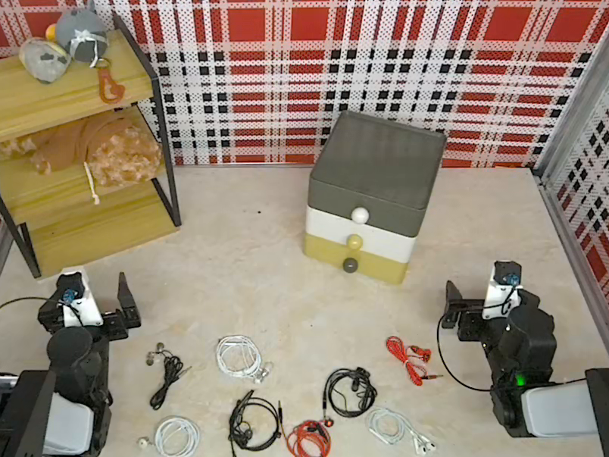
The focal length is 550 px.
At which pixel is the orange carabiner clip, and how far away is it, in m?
(110, 94), 0.868 m
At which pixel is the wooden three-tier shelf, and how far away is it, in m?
(84, 172), 0.955 m
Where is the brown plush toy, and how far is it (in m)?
(113, 151), 0.898 m
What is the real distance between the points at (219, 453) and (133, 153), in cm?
49.1
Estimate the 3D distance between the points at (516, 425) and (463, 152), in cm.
71.0
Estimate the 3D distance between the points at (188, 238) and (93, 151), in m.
0.290
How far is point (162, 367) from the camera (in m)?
0.933
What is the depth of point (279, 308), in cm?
101.5
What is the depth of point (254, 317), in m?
0.999
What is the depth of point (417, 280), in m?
1.064
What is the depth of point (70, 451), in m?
0.647
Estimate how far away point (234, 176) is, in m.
1.281
